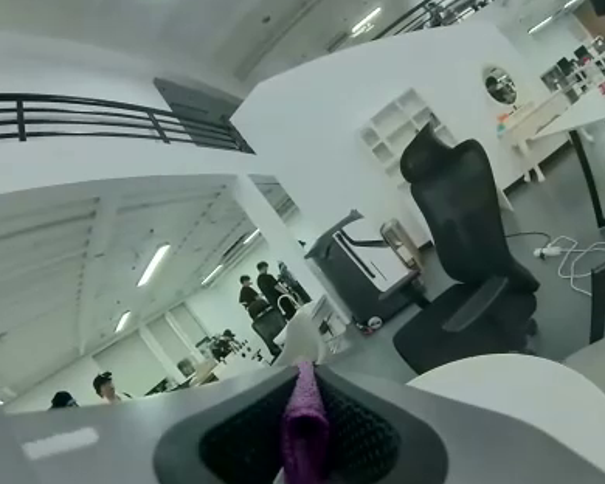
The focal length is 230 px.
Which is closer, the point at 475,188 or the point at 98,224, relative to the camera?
the point at 475,188

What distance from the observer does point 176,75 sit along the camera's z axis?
3677 mm

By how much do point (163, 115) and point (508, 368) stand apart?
4.028m

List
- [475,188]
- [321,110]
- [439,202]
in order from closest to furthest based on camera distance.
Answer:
[475,188] < [439,202] < [321,110]

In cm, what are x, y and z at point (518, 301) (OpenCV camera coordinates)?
(76.4, 20.1, 63.4)

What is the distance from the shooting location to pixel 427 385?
0.406 metres

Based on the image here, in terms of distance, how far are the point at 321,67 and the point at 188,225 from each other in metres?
3.359

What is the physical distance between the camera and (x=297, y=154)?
357.7 centimetres

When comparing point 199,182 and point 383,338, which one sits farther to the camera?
point 199,182

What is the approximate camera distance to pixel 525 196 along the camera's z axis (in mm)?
2230

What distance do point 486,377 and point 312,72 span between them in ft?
13.312

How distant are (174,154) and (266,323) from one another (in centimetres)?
245.6

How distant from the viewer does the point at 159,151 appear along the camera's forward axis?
83.74 inches

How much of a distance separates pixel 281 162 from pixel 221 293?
13.295ft

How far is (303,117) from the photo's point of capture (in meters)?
3.400

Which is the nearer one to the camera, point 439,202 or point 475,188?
point 475,188

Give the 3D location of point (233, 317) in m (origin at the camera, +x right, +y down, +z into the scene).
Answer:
(-1.864, 2.009, 5.992)

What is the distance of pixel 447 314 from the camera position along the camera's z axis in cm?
92.4

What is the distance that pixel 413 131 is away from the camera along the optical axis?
108.87 inches

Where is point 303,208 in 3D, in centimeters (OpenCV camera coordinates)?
(1.1, -53.7, 375.1)

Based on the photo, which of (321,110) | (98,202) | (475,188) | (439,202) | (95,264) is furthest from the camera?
(321,110)

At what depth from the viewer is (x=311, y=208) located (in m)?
3.691

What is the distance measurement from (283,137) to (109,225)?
2.740 metres
